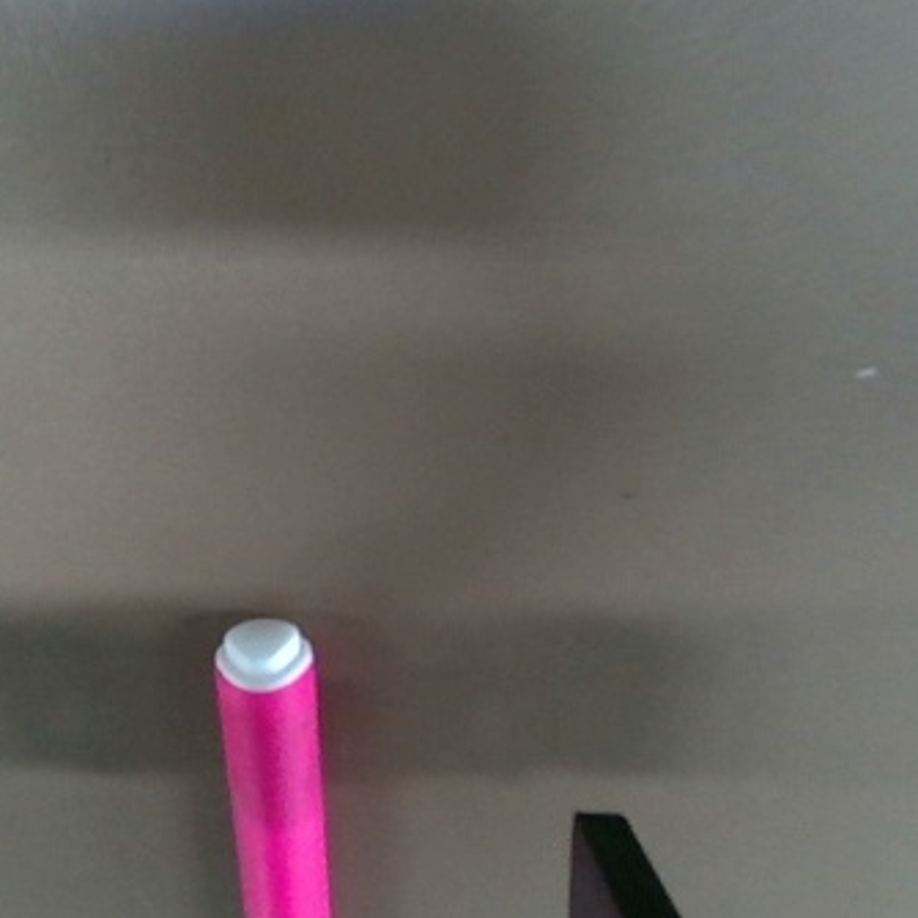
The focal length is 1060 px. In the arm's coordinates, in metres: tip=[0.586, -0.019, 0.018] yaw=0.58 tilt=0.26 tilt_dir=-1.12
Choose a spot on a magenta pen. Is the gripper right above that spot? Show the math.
Magenta pen: at (267, 691)
Where the gripper would land: (275, 776)
Error right in the image ≈ -0.001 m
Error up in the image ≈ 0.017 m
Image right, in the arm's axes = (cos(yaw), sin(yaw)) = (cos(0.58), sin(0.58)) = (0.836, 0.548)
Image up, in the arm's axes = (-sin(yaw), cos(yaw)) = (-0.548, 0.836)
Move = error right × image right + error up × image up = -0.001 × (0.836, 0.548) + 0.017 × (-0.548, 0.836) = (-0.010, 0.014) m
Target = tip + move = (0.586, -0.019) + (-0.010, 0.014) = (0.576, -0.005) m
Distance to move = √((-0.010)² + 0.014²) = 0.017 m
Lined up (within 0.02 m)? 0.017 < 0.02, so yes
